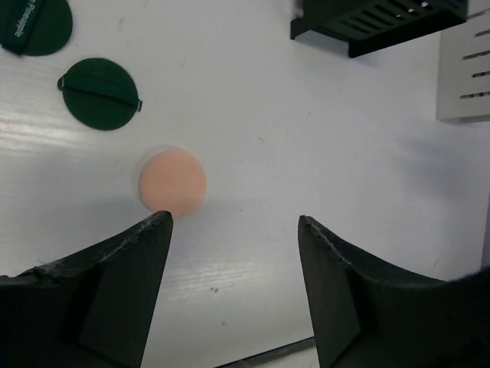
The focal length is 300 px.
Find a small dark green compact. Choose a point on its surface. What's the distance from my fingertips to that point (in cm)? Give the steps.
Where the fingertips would meet: at (232, 220), depth ≈ 14.9 cm
Small dark green compact: at (99, 90), depth ≈ 22.3 cm
Forward = object depth - fingertip depth = 22.3 - 14.9 = 7.4 cm
Right of the fingertips ≈ -10.2 cm
Down from the fingertips ≈ -8.9 cm
Distance = √(forward² + right² + down²) = √(7.4² + (-10.2)² + (-8.9)²) = 15.4 cm
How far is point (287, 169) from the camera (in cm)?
34.0
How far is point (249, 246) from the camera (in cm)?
31.9
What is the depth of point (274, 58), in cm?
31.8
